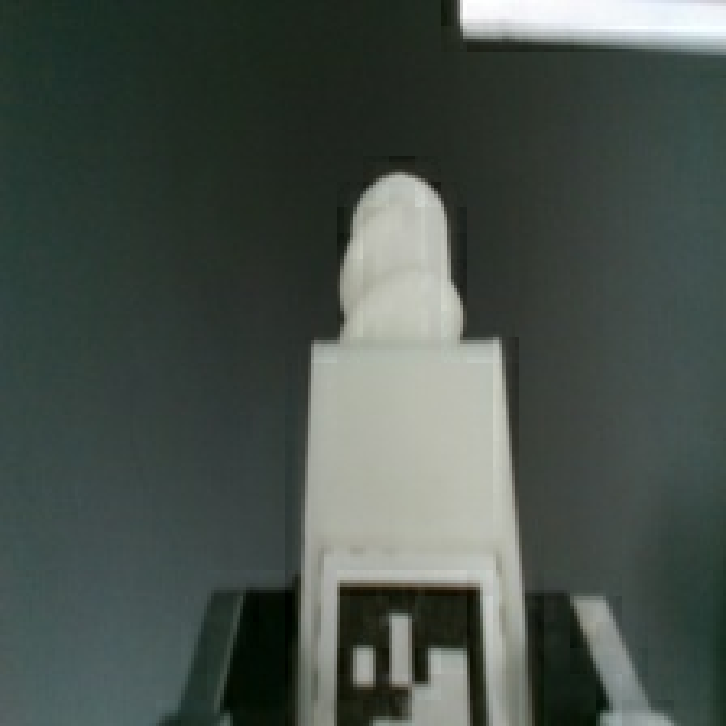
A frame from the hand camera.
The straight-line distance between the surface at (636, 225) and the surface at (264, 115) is 0.135 m.
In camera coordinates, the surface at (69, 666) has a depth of 0.173 m.
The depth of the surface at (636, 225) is 0.185 m.
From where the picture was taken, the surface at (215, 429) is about 0.177 m away.
